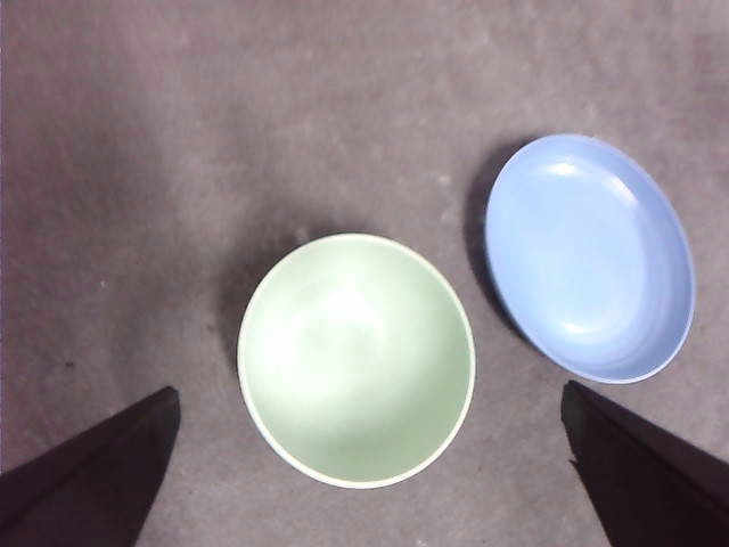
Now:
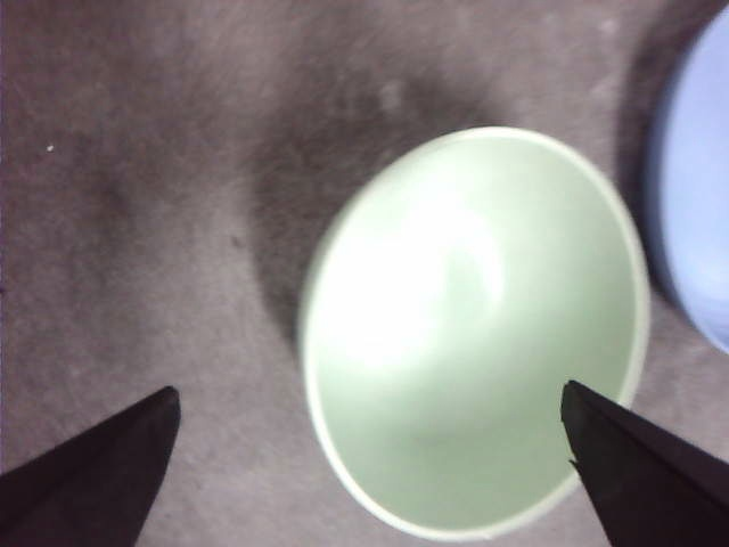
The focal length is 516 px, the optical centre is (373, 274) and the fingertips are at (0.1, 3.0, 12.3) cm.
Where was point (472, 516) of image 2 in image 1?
[384, 472]
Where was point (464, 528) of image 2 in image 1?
[378, 479]
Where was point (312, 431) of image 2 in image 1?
[264, 443]
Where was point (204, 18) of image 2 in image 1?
[188, 207]
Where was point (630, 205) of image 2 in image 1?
[484, 284]
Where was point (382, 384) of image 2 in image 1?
[308, 405]
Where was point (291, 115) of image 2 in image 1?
[240, 252]
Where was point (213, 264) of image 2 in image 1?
[195, 342]
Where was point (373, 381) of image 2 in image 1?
[301, 403]
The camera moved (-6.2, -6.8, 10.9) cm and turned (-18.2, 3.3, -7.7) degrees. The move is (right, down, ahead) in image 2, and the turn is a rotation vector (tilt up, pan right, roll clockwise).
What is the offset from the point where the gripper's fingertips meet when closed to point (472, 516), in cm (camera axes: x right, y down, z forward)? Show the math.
In image 1: (384, 472)
Lens distortion: small
Corrected for the turn = (384, 472) rotated by (18.2, -3.3, 7.7) degrees = (340, 298)
Disparity in y = 298 - 516 = -218 px
Pixels from centre = 298 - 274 = 24 px
Depth = (focal length · move down - pixels from centre · move ahead) / disparity = (516 · (-6.8) - 24 · 10.9) / (-218) = (-3508.8 - 261.6) / (-218) = -3770.4 / (-218) = 17.3 cm
Right of the camera = (x - centre x) · depth / focal length = (472 - 373) · 17.3 / 516 = 3.3 cm
Down from the camera = (y - centre y) · depth / focal length = (516 - 274) · 17.3 / 516 = 8.1 cm
From the fingertips = (right, down, depth) - fingertips = (3.3, 8.1, 17.3) - (0.1, 3.0, 12.3) = (3.2, 5.1, 5.0) cm
Would the fingertips close on that exact spot? no
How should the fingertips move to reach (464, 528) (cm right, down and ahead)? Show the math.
In image 1: (378, 479)
Lens distortion: small
Corrected for the turn = (378, 479) rotated by (18.2, -3.3, 7.7) degrees = (334, 303)
Disparity in y = 303 - 528 = -225 px
Pixels from centre = 303 - 274 = 29 px
Depth = (focal length · move down - pixels from centre · move ahead) / disparity = (516 · (-6.8) - 29 · 10.9) / (-225) = (-3508.8 - 316.1) / (-225) = -3824.9 / (-225) = 17.0 cm
Right of the camera = (x - centre x) · depth / focal length = (464 - 373) · 17.0 / 516 = 3.0 cm
Down from the camera = (y - centre y) · depth / focal length = (528 - 274) · 17.0 / 516 = 8.4 cm
From the fingertips = (right, down, depth) - fingertips = (3.0, 8.4, 17.0) - (0.1, 3.0, 12.3) = (2.9, 5.4, 4.7) cm
Would the fingertips close on that exact spot? no
